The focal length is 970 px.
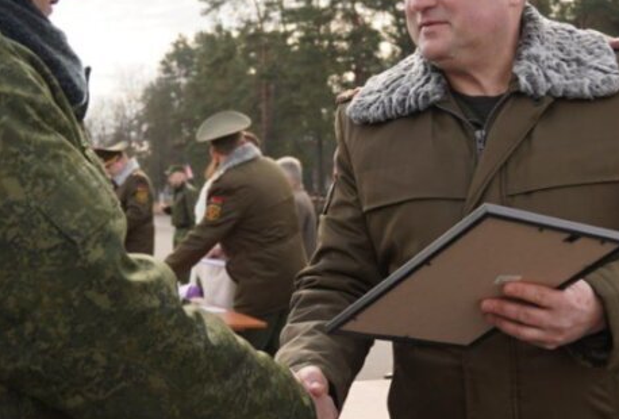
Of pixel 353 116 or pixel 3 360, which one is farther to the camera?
pixel 353 116

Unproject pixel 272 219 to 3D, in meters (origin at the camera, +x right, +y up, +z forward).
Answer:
(-0.28, -0.07, 7.33)

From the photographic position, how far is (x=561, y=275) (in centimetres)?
195

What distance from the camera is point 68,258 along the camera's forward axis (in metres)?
1.51

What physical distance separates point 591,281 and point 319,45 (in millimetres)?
41526

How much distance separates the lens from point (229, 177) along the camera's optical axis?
7.30 metres

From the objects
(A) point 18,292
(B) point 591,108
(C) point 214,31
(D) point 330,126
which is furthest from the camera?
(C) point 214,31

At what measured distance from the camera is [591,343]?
211cm

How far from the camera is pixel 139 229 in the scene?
10096mm

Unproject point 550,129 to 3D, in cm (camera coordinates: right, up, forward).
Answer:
(58, 19, 231)

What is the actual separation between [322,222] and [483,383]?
710mm

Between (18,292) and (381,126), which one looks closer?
(18,292)

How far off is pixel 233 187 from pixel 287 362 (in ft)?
16.4

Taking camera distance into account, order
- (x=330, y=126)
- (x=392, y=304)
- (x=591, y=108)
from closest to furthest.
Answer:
(x=392, y=304) < (x=591, y=108) < (x=330, y=126)

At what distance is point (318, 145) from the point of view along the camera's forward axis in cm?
5510

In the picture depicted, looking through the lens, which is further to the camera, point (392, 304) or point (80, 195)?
point (392, 304)

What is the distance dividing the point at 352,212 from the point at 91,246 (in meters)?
1.18

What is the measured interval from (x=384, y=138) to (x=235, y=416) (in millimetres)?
1000

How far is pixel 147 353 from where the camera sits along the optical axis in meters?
1.60

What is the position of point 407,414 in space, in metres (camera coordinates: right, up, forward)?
(0.24, -0.50, 2.44)

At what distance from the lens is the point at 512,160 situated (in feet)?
7.60

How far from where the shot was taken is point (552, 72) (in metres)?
2.35

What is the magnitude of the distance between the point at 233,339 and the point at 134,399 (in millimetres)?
234
